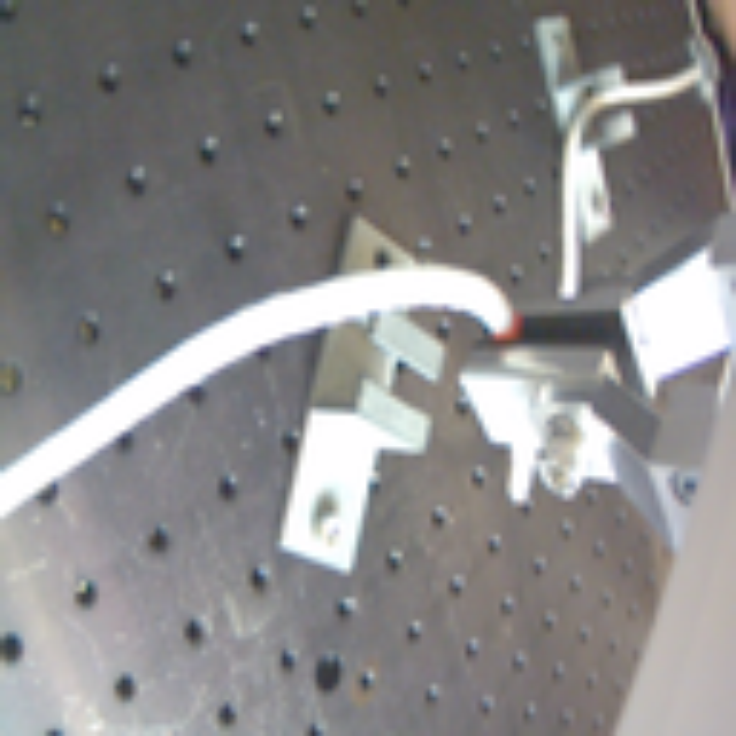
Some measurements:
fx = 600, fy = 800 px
| the surface at (89,554)/the forked fixture @ (359,439) farther from lens | the forked fixture @ (359,439) |
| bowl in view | false |
| lens-to-surface at (198,123) distance | 7.0 inches |
